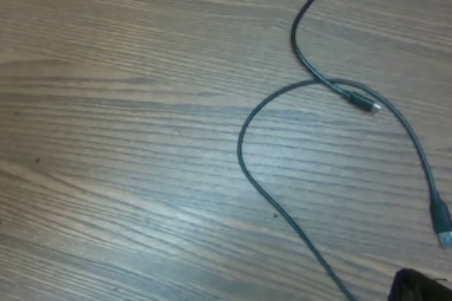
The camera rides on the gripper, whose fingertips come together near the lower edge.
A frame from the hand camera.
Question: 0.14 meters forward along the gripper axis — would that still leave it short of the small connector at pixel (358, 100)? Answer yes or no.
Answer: Yes.

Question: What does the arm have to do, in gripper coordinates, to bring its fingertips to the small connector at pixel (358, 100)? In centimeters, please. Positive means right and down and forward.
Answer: (+18.0, +8.8, +33.6)

